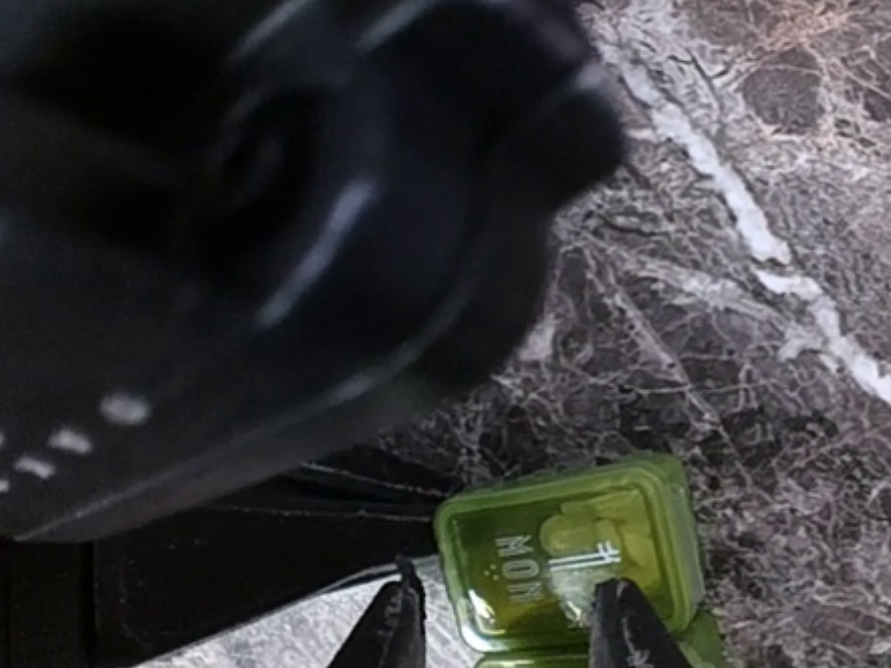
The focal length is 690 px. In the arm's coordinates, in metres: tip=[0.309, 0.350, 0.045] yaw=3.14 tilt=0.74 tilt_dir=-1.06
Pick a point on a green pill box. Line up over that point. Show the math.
Green pill box: pixel (531, 545)
Going straight down, the gripper lands at: (532, 593)
Error right in the picture ≈ 0.000 m
Error up in the picture ≈ 0.008 m
Picture right, in the arm's axes = (cos(yaw), sin(yaw)) = (cos(3.14), sin(3.14)) = (-1.000, 0.002)
Picture up, in the arm's axes = (-sin(yaw), cos(yaw)) = (-0.002, -1.000)
Move = error right · picture right + error up · picture up = 0.000 · (-1.000, 0.002) + 0.008 · (-0.002, -1.000) = (0.000, -0.008) m
New position = tip + move = (0.309, 0.350) + (0.000, -0.008) = (0.309, 0.342) m
Length of the move = √(0.000² + (-0.008)²) = 0.008 m
Already lined up (within 0.02 m)? 0.008 < 0.02, so yes
